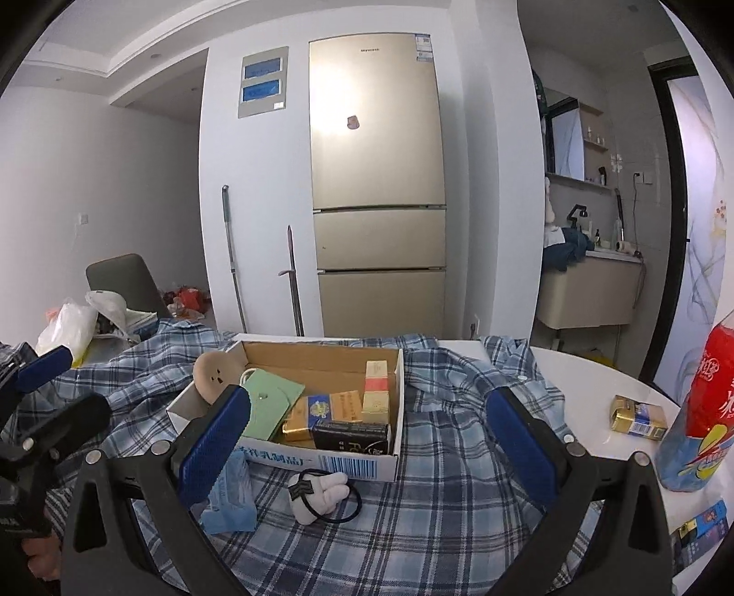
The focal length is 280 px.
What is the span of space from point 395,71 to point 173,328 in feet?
3.819

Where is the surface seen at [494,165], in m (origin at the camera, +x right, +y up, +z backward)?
(0.574, 0.629, -1.056)

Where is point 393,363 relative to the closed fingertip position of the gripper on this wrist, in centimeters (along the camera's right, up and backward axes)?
(3.6, -4.0, -24.3)

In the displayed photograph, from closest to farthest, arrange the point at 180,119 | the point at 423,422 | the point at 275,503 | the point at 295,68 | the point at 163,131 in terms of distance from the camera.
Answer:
1. the point at 275,503
2. the point at 423,422
3. the point at 295,68
4. the point at 163,131
5. the point at 180,119

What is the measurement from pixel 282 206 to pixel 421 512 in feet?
5.419

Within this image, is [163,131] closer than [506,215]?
No

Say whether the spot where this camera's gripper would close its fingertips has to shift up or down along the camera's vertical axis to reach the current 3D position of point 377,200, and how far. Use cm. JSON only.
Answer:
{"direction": "up", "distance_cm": 44.1}

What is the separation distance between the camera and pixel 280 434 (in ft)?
0.861

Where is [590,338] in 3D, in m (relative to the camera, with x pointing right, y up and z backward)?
(1.717, -0.245, -1.648)

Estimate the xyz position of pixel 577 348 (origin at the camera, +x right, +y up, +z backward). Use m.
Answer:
(1.594, -0.317, -1.675)

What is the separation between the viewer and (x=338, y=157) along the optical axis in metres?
0.980

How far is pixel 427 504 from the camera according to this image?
0.185 meters

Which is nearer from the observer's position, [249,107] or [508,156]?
[508,156]

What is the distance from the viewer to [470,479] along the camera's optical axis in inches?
7.88

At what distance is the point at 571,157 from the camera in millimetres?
1579

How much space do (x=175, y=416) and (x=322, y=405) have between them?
0.162 meters

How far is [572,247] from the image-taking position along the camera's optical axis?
102.0 centimetres

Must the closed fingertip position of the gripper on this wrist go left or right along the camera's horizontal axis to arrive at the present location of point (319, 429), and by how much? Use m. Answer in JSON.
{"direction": "left", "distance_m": 0.040}

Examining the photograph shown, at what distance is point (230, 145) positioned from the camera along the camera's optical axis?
1425 mm

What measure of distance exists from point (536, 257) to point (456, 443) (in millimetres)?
1163

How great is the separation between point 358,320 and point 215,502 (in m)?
1.051

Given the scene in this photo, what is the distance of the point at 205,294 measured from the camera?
2961mm

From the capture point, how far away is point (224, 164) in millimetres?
1470

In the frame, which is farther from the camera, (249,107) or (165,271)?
(165,271)

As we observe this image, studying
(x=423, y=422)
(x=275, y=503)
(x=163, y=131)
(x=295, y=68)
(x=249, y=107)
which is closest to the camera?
(x=275, y=503)

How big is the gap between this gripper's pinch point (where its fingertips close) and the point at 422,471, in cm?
15.5

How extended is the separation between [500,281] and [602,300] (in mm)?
663
